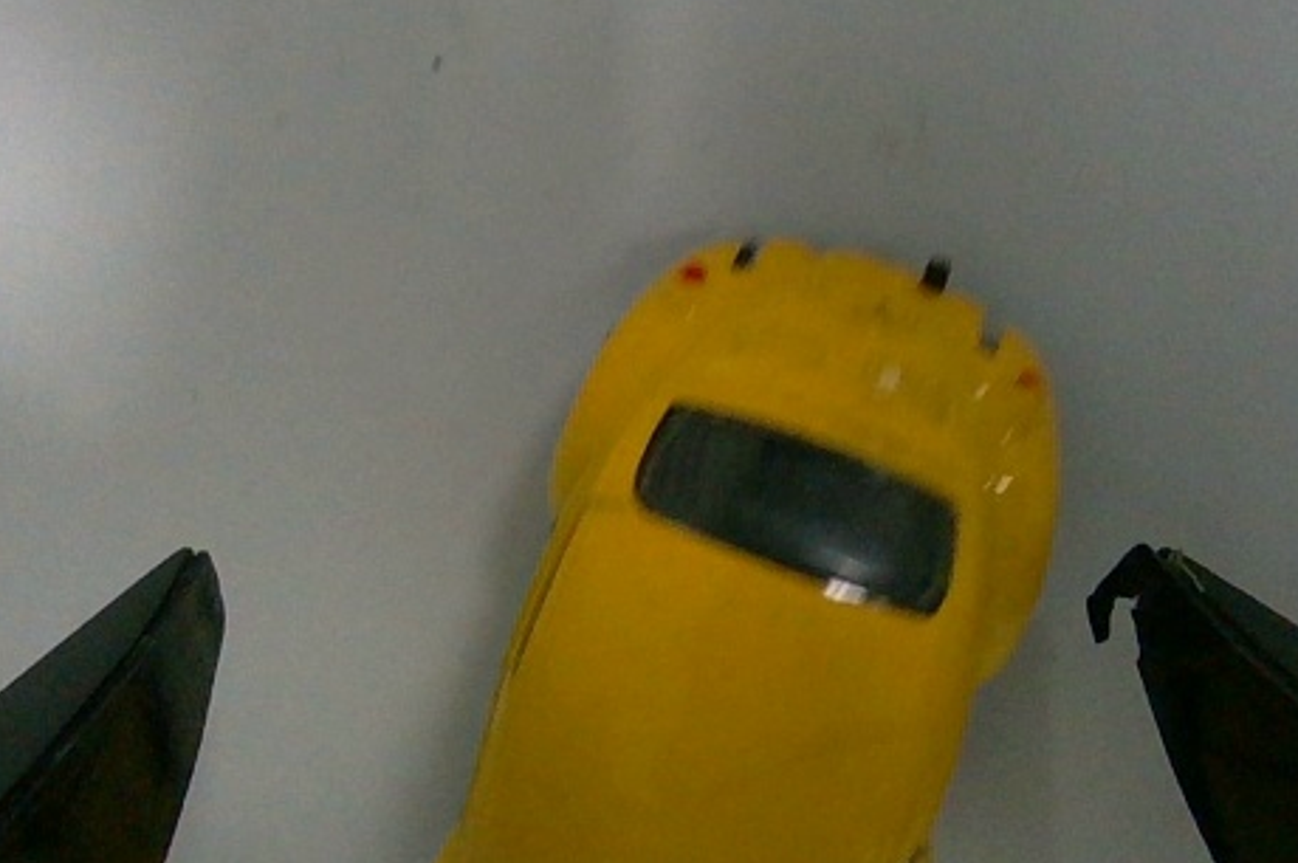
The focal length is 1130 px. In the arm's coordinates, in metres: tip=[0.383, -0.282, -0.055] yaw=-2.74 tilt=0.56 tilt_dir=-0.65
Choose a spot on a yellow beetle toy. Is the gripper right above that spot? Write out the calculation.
Yellow beetle toy: pixel (783, 700)
Where the gripper would land: (653, 557)
Gap right in the picture ≈ 0.012 m
Gap up in the picture ≈ -0.006 m
Picture right, in the arm's axes = (cos(yaw), sin(yaw)) = (cos(-2.74), sin(-2.74)) = (-0.920, -0.391)
Picture up, in the arm's axes = (-sin(yaw), cos(yaw)) = (0.391, -0.920)
Move = gap right · picture right + gap up · picture up = 0.012 · (-0.920, -0.391) + (-0.006) · (0.391, -0.920) = (-0.013, 0.001) m
Target = tip + move = (0.383, -0.282) + (-0.013, 0.001) = (0.370, -0.281) m
Length of the move = √((-0.013)² + 0.001²) = 0.013 m
Lined up (within 0.02 m)? 0.013 < 0.02, so yes
